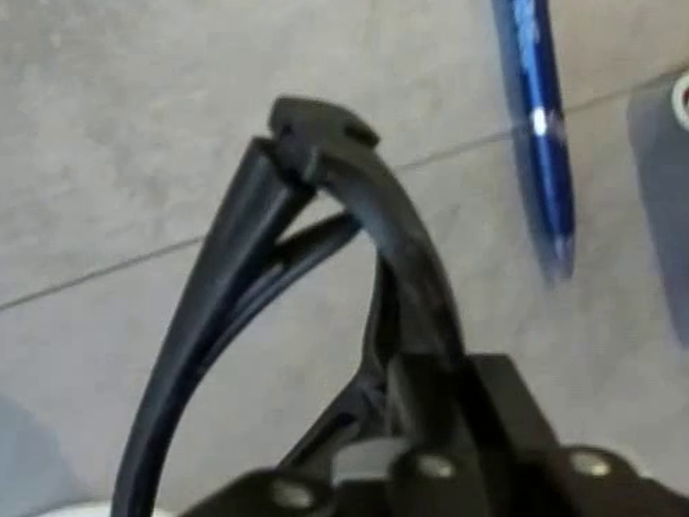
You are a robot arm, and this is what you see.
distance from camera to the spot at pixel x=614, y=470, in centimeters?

The camera is 12.9 centimeters from the spot at pixel x=614, y=470.

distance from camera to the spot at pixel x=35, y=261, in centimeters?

The camera is 25.4 centimeters from the spot at pixel x=35, y=261.

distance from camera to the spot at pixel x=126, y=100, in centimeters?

The camera is 26.3 centimeters from the spot at pixel x=126, y=100.

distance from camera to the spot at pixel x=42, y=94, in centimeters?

The camera is 25.1 centimeters from the spot at pixel x=42, y=94.

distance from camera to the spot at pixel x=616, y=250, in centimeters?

The camera is 36.1 centimeters from the spot at pixel x=616, y=250.

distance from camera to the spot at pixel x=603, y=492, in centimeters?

The camera is 12.3 centimeters from the spot at pixel x=603, y=492.

